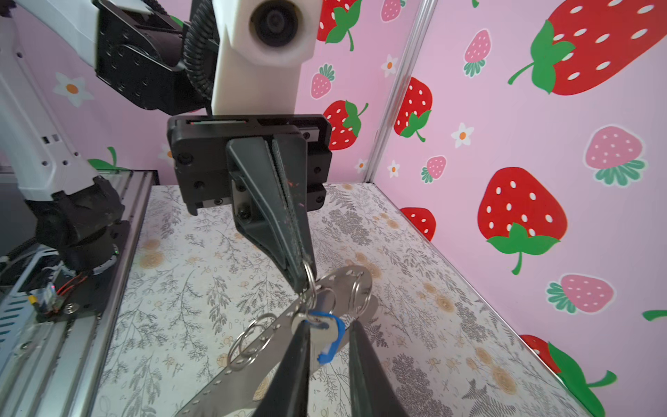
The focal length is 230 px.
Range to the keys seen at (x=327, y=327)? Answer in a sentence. The distance between the lens and the keys seen at (x=327, y=327) is 11.7cm.
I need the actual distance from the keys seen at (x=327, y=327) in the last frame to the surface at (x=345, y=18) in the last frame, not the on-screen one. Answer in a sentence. Measured point to point, the keys seen at (x=327, y=327) in the last frame and the surface at (x=345, y=18) in the last frame are 75.2cm apart.
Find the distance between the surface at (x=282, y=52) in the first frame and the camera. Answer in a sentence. The surface at (x=282, y=52) in the first frame is at a depth of 10.4cm.
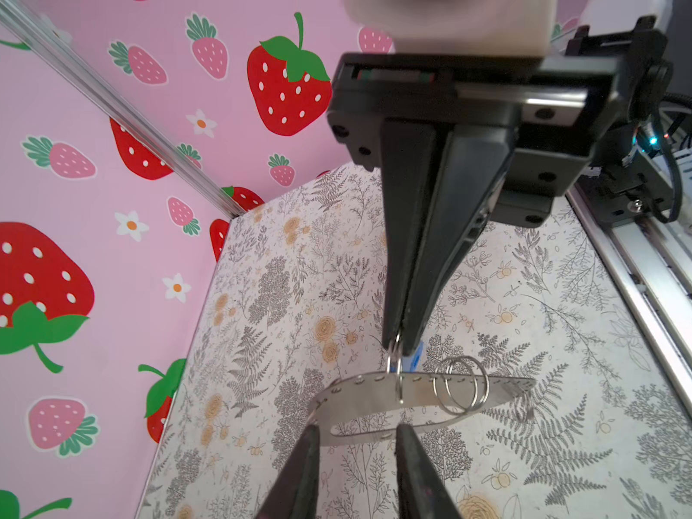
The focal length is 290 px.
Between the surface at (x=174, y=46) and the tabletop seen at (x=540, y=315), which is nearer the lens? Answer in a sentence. Depth-wise, of the tabletop seen at (x=540, y=315) and the surface at (x=174, y=46), the nearer is the tabletop seen at (x=540, y=315).
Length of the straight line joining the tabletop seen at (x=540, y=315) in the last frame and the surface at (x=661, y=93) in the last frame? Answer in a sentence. The Euclidean distance from the tabletop seen at (x=540, y=315) in the last frame to the surface at (x=661, y=93) in the last frame measures 22.8cm.
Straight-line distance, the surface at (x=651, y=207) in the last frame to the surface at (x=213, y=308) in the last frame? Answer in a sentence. Going straight from the surface at (x=651, y=207) in the last frame to the surface at (x=213, y=308) in the last frame covers 73.4cm.
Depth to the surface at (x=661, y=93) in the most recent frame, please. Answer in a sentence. The camera is separated from the surface at (x=661, y=93) in the most recent frame by 27.2cm.
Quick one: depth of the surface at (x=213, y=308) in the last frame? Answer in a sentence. The surface at (x=213, y=308) in the last frame lies at roughly 65.9cm from the camera.
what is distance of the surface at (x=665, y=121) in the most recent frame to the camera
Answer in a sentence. The range from the camera to the surface at (x=665, y=121) in the most recent frame is 35.4cm.
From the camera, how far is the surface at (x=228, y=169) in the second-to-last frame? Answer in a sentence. The camera sees the surface at (x=228, y=169) in the second-to-last frame at a depth of 13.7cm.
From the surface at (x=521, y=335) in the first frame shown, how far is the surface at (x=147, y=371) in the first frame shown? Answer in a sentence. The real-world distance between the surface at (x=521, y=335) in the first frame shown and the surface at (x=147, y=371) in the first frame shown is approximately 71.1cm.
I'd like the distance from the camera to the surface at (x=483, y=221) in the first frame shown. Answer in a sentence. From the lens, the surface at (x=483, y=221) in the first frame shown is about 59.5cm away.
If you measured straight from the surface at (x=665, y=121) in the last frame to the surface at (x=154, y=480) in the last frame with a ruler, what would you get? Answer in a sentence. From the surface at (x=665, y=121) in the last frame to the surface at (x=154, y=480) in the last frame it is 89.4cm.
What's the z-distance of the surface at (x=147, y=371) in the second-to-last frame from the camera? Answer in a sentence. The surface at (x=147, y=371) in the second-to-last frame lies at roughly 31.2cm from the camera.
